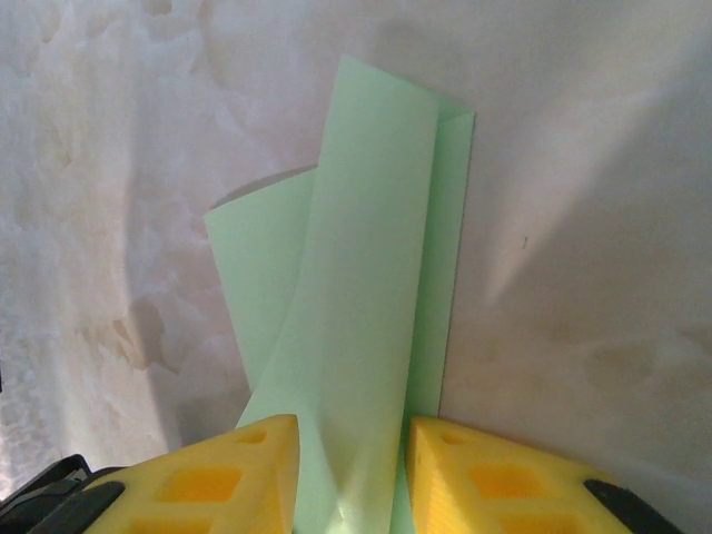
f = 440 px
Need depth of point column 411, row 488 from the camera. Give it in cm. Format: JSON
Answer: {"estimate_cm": 9.1}
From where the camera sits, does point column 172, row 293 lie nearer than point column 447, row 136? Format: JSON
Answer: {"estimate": false}
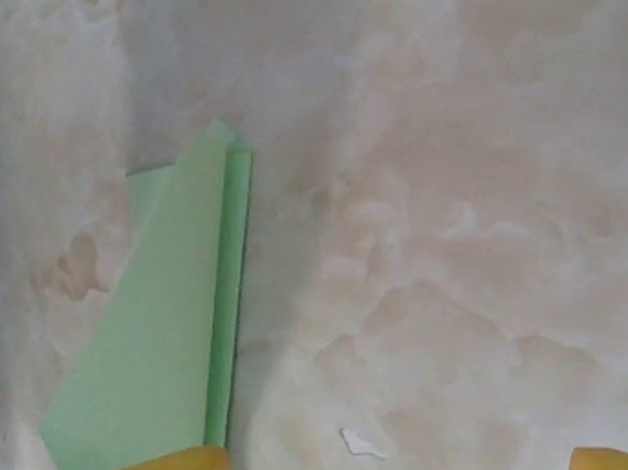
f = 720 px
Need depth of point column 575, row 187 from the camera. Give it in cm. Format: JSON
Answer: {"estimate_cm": 14.0}
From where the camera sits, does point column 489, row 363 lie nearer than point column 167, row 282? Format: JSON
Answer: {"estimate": true}
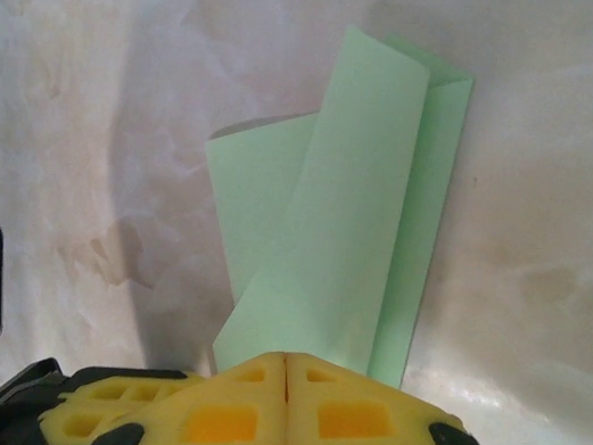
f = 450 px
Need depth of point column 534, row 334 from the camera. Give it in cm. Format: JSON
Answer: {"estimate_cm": 8.9}
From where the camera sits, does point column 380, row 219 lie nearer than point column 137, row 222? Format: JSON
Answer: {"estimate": true}
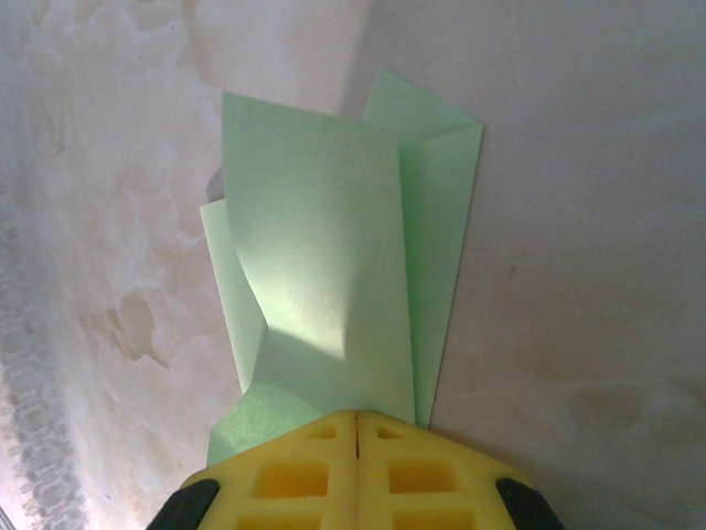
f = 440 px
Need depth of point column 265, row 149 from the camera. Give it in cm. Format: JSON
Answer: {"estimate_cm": 9.2}
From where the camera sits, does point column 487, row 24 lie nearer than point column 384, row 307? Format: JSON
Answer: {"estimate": true}
